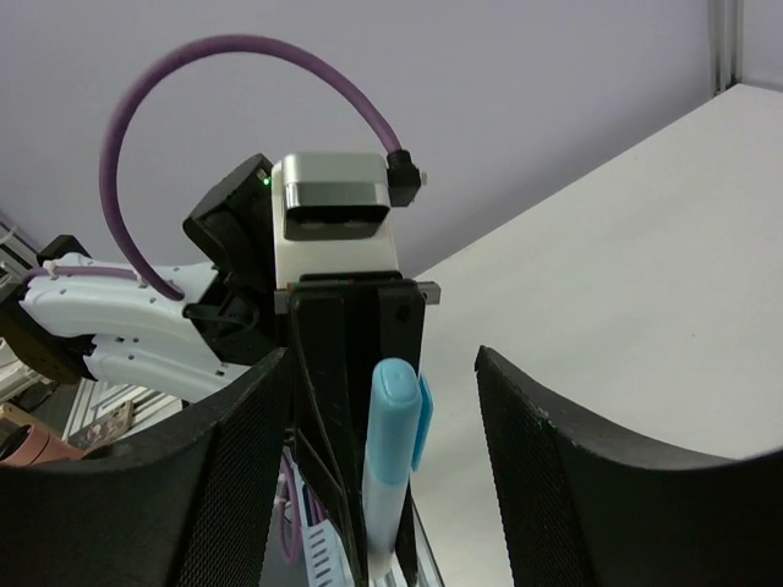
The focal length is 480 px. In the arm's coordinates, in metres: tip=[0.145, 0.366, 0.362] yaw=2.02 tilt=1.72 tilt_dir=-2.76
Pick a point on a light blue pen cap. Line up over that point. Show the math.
Light blue pen cap: at (395, 396)
Going straight down, the gripper lands at: (388, 369)
Gap right in the picture ≈ 0.001 m
Gap up in the picture ≈ -0.010 m
Picture right, in the arm's axes = (cos(yaw), sin(yaw)) = (cos(2.02), sin(2.02)) = (-0.434, 0.901)
Picture up, in the arm's axes = (-sin(yaw), cos(yaw)) = (-0.901, -0.434)
Move = gap right · picture right + gap up · picture up = 0.001 · (-0.434, 0.901) + (-0.010) · (-0.901, -0.434) = (0.009, 0.005) m
Goal = tip + move = (0.145, 0.366) + (0.009, 0.005) = (0.154, 0.371) m
Length of the move = √(0.009² + 0.005²) = 0.010 m
Lined up to begin with (within 0.02 m)? 0.010 < 0.02, so yes
